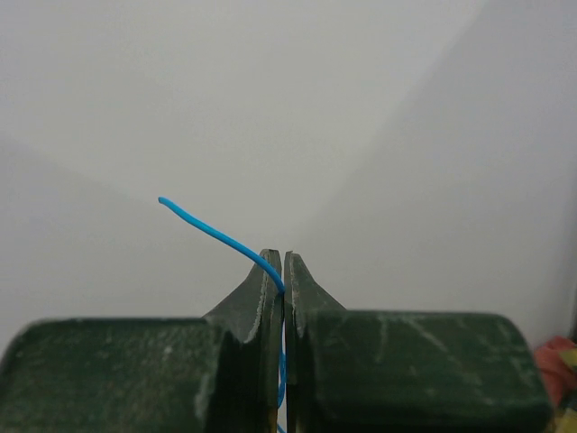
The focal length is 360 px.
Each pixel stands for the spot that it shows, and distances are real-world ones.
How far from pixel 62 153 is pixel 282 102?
0.907ft

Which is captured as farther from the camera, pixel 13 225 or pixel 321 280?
pixel 321 280

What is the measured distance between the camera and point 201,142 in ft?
1.486

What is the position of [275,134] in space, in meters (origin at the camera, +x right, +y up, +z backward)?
(-0.019, 0.111, -0.471)

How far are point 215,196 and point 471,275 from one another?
0.462m

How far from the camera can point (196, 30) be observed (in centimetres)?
41.6

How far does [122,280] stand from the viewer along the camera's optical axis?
48.2 cm

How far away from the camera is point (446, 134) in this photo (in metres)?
0.524

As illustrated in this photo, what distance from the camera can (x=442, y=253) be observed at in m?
0.588

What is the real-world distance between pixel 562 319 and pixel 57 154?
921mm

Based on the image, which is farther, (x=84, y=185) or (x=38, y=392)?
(x=84, y=185)

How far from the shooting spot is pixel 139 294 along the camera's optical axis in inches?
19.44

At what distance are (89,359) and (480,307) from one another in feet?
2.405

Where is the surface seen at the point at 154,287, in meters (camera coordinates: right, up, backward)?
(-0.189, -0.097, -0.496)

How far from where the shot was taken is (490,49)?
0.500 meters

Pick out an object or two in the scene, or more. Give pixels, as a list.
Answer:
- single blue cable [216, 233]

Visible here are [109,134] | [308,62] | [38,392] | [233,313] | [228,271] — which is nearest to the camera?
[38,392]

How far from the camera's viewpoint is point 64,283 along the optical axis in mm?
466
